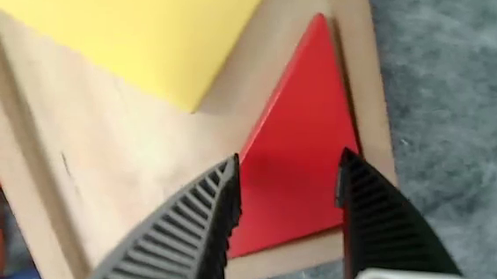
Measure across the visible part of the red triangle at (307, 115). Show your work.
Physical span ≈ 7.4 cm
Edges: (278, 245), (328, 28)
Span in pixels = √((328 − 278)² + (245 − 28)²) = 223 px
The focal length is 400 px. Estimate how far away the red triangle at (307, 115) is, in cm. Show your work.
Distance from the camera = focal length × physical span / span in pixels = 400 × 7.4 / 223 = 13.3 cm
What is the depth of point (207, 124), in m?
0.133
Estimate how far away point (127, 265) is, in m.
0.082
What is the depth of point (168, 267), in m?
0.082
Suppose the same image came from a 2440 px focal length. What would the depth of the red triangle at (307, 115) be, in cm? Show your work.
Distance from the camera = focal length × physical span / span in pixels = 2440 × 7.4 / 223 = 81.0 cm
